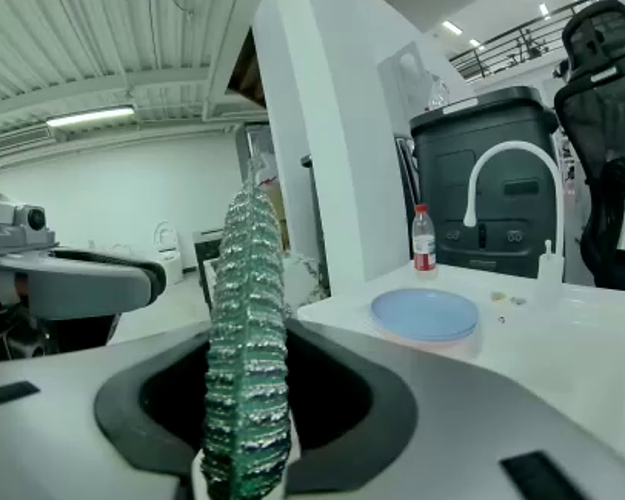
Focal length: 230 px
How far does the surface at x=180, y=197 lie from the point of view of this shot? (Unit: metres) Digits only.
3.46
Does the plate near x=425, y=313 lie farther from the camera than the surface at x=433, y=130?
No.
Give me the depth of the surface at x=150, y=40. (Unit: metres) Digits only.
1.37
